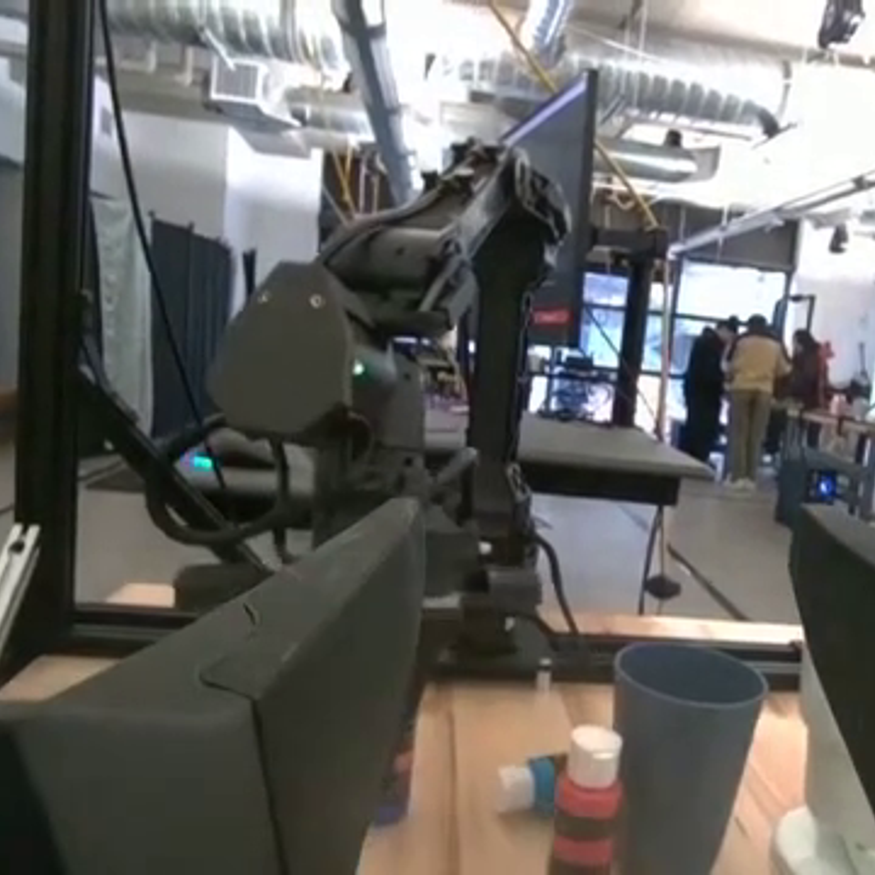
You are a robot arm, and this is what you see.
Query: A gripper heading camera-left to come level with the cup halts here. Which error is this, stopped short or overshot?
Result: overshot
Query: If the image were mirrored left to right before planning, on which side, right or left, would the cup appear?
Result: left
